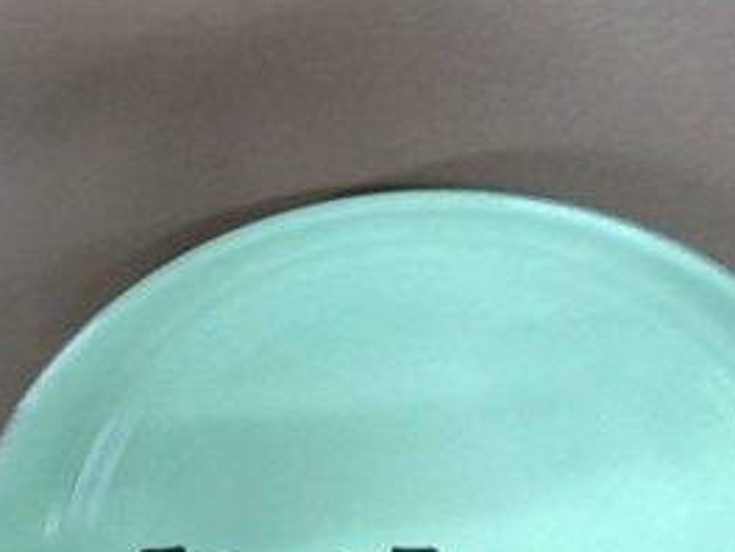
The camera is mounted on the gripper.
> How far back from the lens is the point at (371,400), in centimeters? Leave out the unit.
23.6
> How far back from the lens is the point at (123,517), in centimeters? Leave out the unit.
24.4
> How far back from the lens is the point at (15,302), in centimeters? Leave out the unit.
23.5
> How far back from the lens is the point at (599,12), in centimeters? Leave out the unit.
21.3
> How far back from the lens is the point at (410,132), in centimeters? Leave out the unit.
22.1
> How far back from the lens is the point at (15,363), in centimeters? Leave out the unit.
23.9
